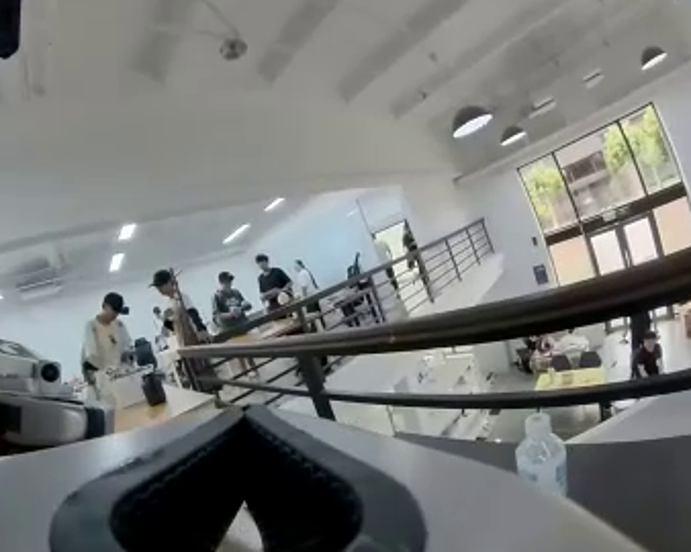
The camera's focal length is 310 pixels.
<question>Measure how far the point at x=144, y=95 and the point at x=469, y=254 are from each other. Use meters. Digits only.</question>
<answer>6.23</answer>
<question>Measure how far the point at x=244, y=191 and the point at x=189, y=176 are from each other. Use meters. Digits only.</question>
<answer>0.60</answer>
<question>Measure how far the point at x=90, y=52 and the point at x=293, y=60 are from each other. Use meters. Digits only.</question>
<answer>2.28</answer>
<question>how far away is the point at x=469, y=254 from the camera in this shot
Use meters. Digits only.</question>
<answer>6.48</answer>
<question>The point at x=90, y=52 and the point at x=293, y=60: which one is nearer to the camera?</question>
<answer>point at x=90, y=52</answer>
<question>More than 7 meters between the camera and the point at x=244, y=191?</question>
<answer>no</answer>
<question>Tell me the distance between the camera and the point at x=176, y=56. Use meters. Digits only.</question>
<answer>2.16</answer>
